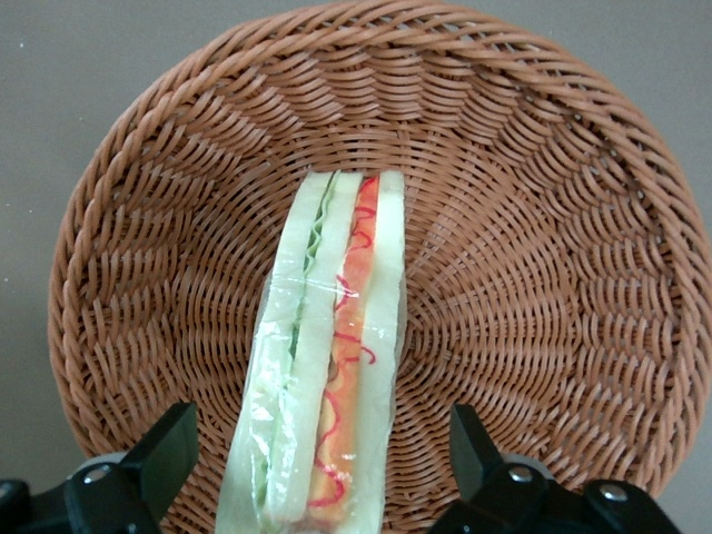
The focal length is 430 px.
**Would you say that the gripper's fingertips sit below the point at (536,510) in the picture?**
No.

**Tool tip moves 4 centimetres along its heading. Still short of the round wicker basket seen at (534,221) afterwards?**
Yes.

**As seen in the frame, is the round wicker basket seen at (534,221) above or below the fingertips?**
Above.

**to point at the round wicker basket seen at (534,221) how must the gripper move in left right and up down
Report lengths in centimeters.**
right 10.1; up 6.8

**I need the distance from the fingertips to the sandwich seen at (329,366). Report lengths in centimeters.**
2.7

